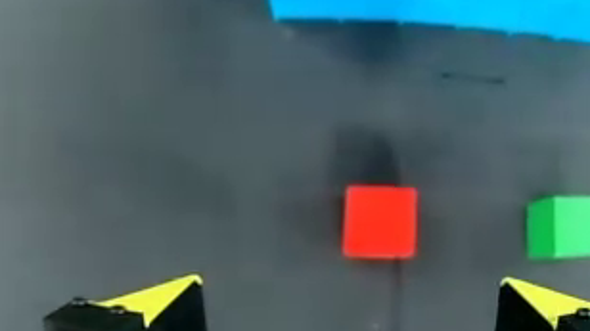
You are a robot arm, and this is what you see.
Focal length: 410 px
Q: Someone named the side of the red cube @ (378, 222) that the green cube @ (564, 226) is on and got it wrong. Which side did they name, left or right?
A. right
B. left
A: B.
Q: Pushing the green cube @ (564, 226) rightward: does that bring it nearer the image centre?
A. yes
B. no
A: B.
